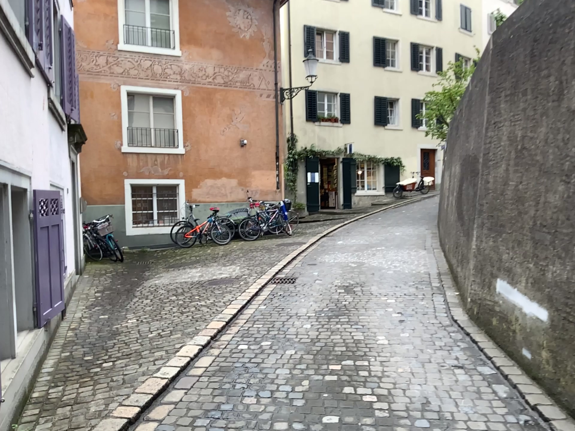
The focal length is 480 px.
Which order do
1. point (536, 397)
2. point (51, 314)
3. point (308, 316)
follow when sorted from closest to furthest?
point (536, 397) → point (51, 314) → point (308, 316)

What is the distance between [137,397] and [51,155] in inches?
99.9

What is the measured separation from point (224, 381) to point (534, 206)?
2629 millimetres

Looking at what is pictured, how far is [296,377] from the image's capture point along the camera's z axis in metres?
3.43

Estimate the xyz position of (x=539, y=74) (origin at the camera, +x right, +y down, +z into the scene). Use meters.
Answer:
(1.99, -1.10, 3.70)

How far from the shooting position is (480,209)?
4891 millimetres

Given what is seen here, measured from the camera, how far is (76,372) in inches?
140

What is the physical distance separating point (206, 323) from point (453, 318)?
244cm

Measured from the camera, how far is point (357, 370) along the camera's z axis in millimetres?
3521

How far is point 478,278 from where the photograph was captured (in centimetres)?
472

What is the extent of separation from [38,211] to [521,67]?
4.16 metres

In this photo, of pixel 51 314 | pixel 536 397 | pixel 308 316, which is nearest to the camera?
pixel 536 397

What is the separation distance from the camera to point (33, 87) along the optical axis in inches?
150

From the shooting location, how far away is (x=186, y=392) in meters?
3.18

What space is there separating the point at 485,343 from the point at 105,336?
11.3ft

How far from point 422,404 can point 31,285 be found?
2.97 meters

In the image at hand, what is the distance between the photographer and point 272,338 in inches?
168

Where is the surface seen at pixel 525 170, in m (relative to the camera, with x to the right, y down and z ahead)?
(1.94, -0.36, 3.80)

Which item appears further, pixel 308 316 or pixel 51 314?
pixel 308 316

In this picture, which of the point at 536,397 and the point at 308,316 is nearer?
the point at 536,397

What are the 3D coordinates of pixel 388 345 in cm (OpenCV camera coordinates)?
(89, 109, 401)

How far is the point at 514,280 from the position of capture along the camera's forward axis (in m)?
3.86
